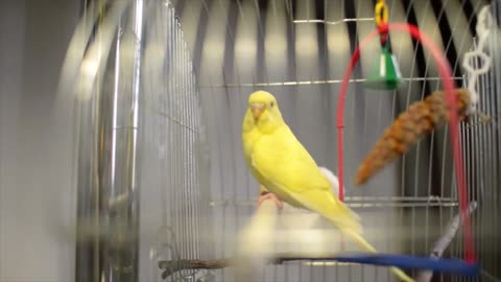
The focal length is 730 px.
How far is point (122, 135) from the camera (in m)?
0.662
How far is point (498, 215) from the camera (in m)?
0.695
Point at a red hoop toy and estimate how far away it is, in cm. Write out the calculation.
Location: (452, 117)
Edges: (379, 27), (473, 261)
Apparent span = sqrt((473 - 379)**2 + (261 - 27)**2) = 252 px
Real span ~ 19.0 cm
Depth = focal length * real span / apparent span = 730 * 19.0 / 252 = 55.0 cm
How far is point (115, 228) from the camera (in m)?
0.640
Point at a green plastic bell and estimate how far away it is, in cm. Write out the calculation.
Location: (384, 72)
Edges: (379, 89), (387, 48)
Apparent span = sqrt((387 - 379)**2 + (89 - 48)**2) = 42 px
Real span ~ 3.1 cm
Depth = focal length * real span / apparent span = 730 * 3.1 / 42 = 53.9 cm
